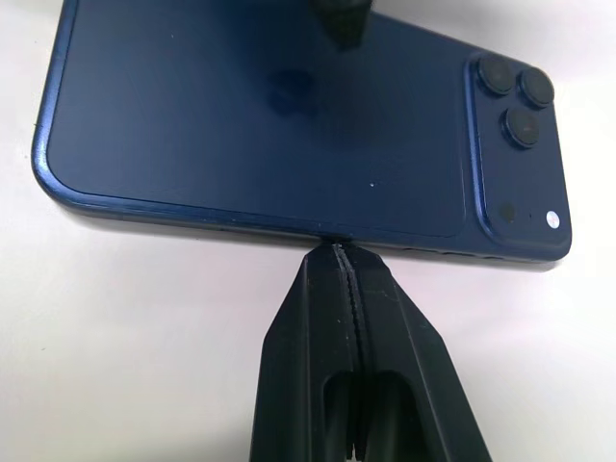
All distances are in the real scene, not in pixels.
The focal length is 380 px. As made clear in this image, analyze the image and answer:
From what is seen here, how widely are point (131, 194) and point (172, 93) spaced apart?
27 millimetres

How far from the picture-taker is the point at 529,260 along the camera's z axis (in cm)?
12.0

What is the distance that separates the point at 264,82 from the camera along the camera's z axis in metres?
0.097

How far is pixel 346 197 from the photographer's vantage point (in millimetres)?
97

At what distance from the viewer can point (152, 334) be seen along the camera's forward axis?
0.289ft

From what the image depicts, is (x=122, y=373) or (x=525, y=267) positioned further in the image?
(x=525, y=267)

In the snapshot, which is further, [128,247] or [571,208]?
[571,208]

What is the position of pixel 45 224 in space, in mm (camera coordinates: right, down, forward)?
(-57, -1, 83)

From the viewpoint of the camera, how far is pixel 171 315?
0.090m

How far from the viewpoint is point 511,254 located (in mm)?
115

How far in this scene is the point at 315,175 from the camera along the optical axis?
0.313 feet

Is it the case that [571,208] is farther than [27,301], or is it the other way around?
[571,208]

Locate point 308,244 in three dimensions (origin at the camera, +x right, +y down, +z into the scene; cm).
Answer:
(0.1, 0.4, 9.9)

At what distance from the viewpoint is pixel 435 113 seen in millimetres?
116

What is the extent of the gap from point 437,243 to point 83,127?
9.2 cm

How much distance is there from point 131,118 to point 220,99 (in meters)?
0.021

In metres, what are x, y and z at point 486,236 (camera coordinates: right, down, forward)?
(0.054, 0.002, 0.112)

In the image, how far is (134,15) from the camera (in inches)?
3.61

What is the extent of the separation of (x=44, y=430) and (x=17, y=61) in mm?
83

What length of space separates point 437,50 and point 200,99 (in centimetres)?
8.1

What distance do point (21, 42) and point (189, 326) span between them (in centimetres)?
7.7
